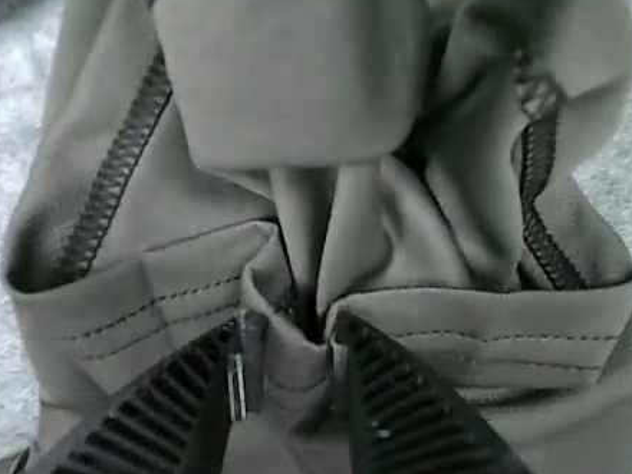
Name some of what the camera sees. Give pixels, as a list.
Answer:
- olive shirt (332, 124)

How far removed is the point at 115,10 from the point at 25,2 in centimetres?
2.3

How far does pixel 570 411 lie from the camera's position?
15.4 centimetres

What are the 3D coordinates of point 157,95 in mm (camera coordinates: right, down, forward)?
(-31, -28, 127)

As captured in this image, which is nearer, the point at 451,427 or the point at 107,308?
the point at 451,427

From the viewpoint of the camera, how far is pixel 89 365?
0.468 ft

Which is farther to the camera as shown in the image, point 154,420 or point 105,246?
point 105,246

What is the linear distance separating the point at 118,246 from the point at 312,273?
4.1 cm

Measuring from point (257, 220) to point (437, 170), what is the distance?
1.53 inches

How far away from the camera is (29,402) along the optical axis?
168 mm

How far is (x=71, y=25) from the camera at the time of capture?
127 mm

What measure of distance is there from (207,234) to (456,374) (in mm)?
63

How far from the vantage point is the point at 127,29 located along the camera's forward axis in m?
0.122

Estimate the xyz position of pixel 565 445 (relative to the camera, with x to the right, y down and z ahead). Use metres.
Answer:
(0.058, 0.049, 0.158)

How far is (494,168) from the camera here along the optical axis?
13.0 centimetres

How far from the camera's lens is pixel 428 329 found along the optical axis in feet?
0.463

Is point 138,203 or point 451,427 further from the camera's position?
point 138,203

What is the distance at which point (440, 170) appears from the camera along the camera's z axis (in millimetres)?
135
